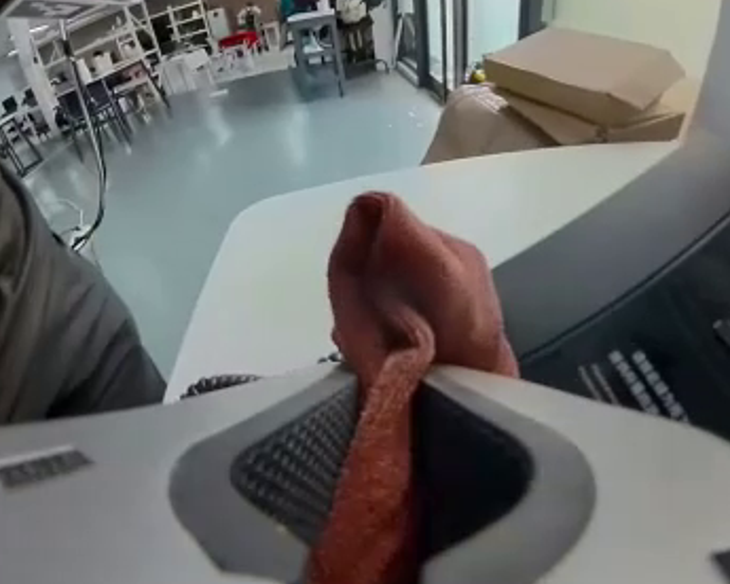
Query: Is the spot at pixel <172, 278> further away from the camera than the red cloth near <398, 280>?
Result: Yes.
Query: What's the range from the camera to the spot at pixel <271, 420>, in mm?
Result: 75 mm.
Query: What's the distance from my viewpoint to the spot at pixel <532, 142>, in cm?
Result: 39.2 cm.
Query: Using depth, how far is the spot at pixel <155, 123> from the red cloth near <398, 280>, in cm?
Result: 411.9 cm.
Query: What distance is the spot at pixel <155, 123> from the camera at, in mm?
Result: 2911 mm.
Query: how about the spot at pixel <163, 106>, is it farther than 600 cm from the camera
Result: No.
